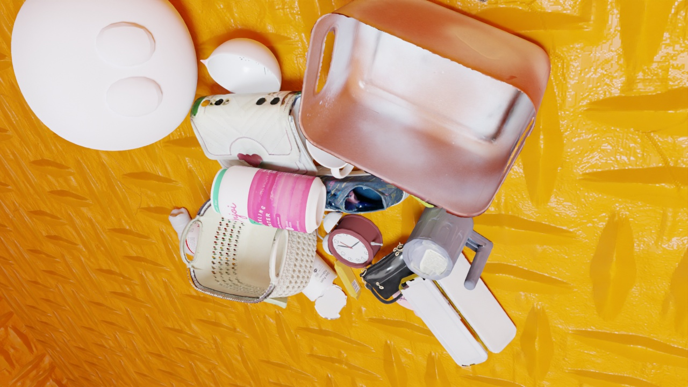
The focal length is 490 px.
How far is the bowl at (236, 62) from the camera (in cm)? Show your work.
Opposite edges: (200, 61), (277, 61)
Actual size ≈ 11.9 cm
Size in pixels = 277 - 200 = 77 px
Distance from the camera = focal length × actual size / size in pixels = 490 × 11.9 / 77 = 75.7 cm
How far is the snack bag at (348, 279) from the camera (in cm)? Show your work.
Opposite edges: (337, 260), (357, 298)
Actual size ≈ 8.6 cm
Size in pixels = √((357 - 337)² + (298 - 260)²) = 43 px
Distance from the camera = focal length × actual size / size in pixels = 490 × 8.6 / 43 = 98.0 cm
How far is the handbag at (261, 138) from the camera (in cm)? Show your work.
Opposite edges: (195, 100), (316, 174)
Actual size ≈ 22.8 cm
Size in pixels = √((316 - 195)² + (174 - 100)²) = 142 px
Distance from the camera = focal length × actual size / size in pixels = 490 × 22.8 / 142 = 78.7 cm
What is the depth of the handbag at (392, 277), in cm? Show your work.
Opposite edges: (360, 276), (403, 245)
Actual size ≈ 9.2 cm
Size in pixels = √((403 - 360)² + (276 - 245)²) = 53 px
Distance from the camera = focal length × actual size / size in pixels = 490 × 9.2 / 53 = 85.1 cm
